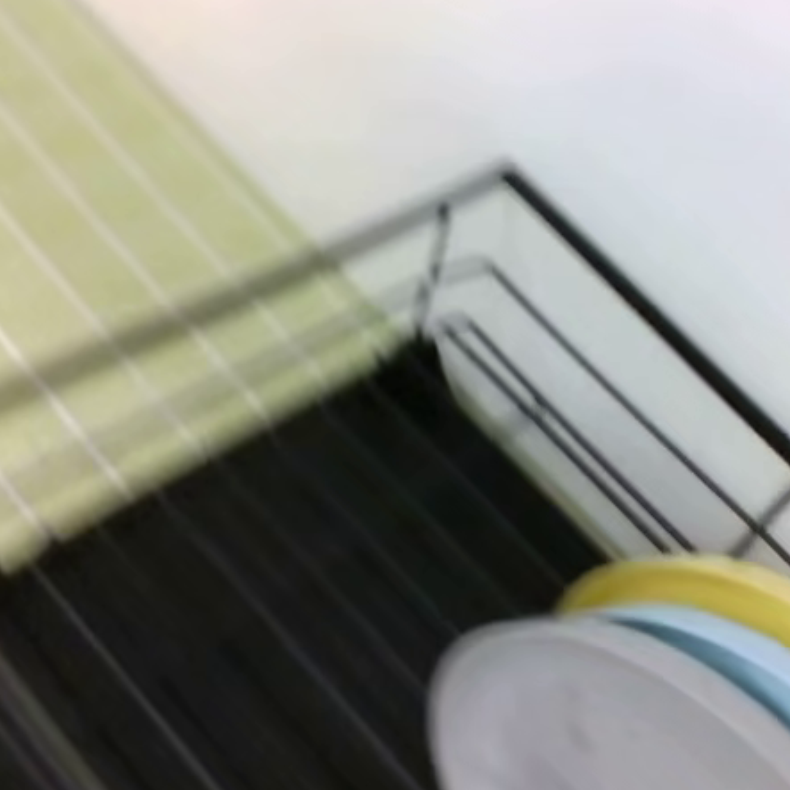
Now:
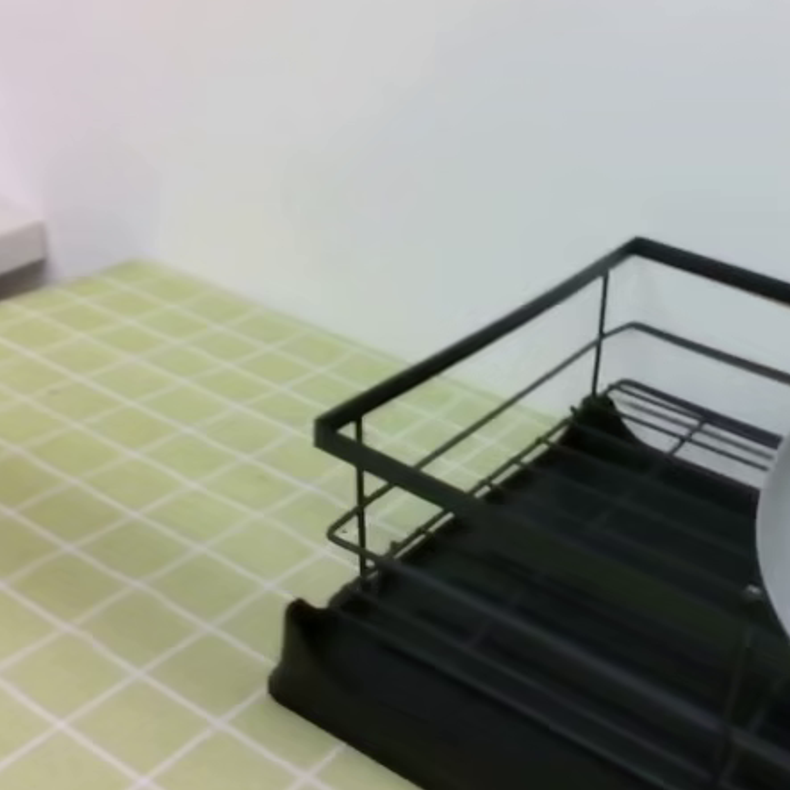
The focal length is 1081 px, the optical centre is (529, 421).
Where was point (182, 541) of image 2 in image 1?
out of view
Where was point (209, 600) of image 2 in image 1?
out of view
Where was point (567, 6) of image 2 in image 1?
out of view
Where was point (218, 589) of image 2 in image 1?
out of view
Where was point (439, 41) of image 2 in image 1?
out of view
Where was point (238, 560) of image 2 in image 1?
out of view
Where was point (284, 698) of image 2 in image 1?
out of view
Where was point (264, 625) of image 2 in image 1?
out of view
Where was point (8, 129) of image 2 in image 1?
out of view
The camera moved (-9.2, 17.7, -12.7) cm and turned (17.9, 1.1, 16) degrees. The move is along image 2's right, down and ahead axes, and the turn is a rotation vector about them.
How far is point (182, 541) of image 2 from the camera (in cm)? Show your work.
Match in image 1: out of view, so can't triangulate
Depth ~ 57.5 cm
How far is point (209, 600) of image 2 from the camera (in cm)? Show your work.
Match in image 1: out of view, so can't triangulate
Depth ~ 53.4 cm
